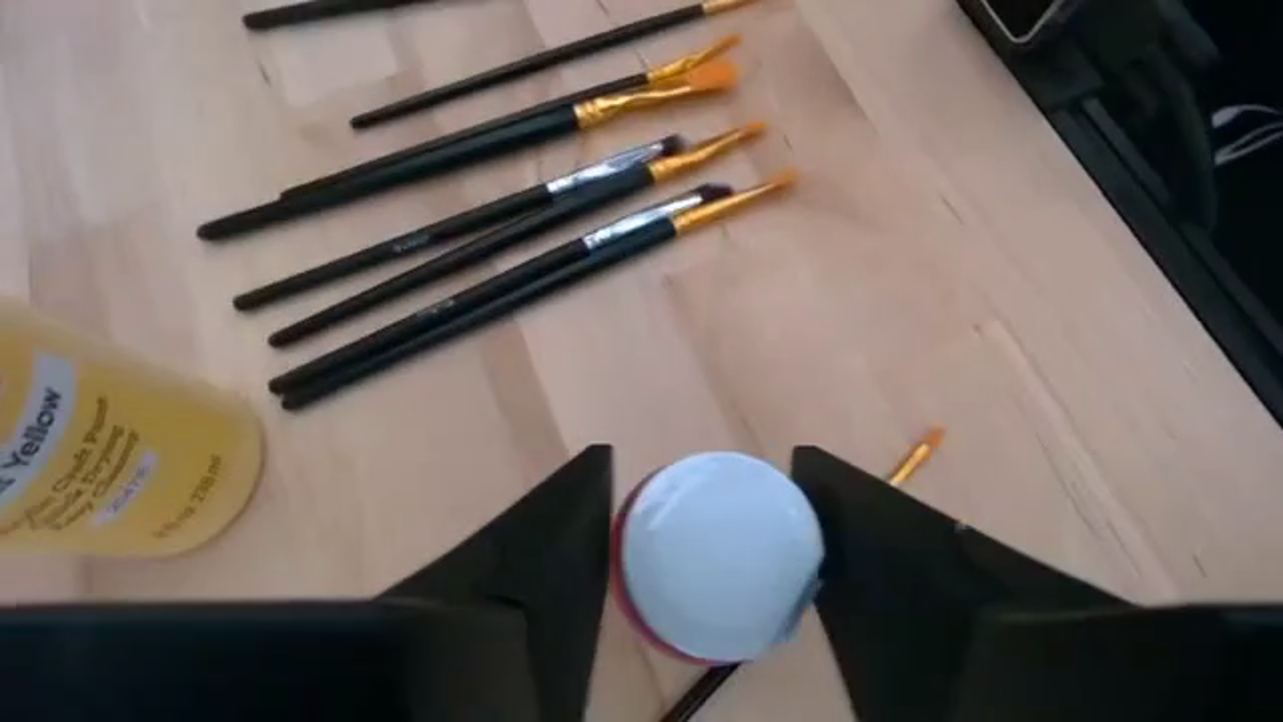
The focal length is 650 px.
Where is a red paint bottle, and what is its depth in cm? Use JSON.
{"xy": [716, 556], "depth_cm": 8.2}
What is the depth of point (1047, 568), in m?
0.064
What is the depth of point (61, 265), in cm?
21.0
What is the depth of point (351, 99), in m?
0.229
